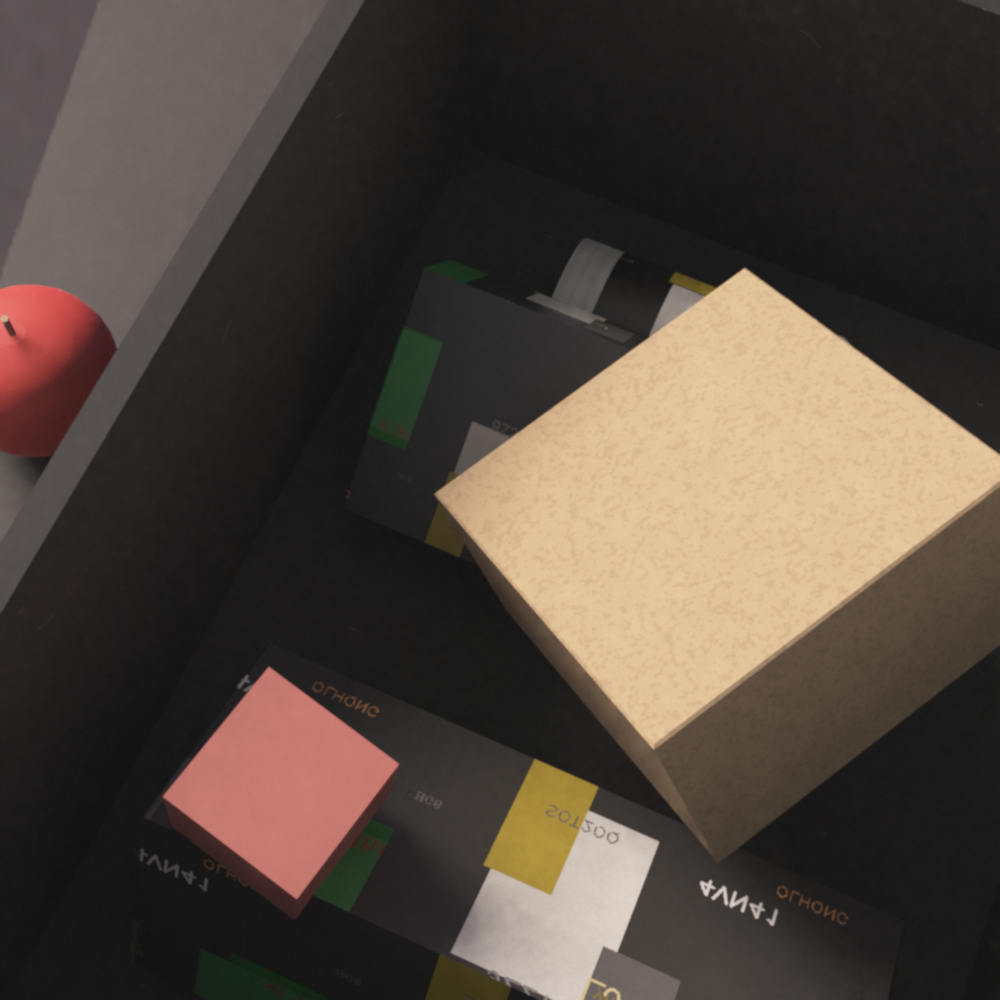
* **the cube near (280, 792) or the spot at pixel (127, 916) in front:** the cube near (280, 792)
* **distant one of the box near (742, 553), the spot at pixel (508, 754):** the spot at pixel (508, 754)
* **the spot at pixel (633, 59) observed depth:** 56 cm
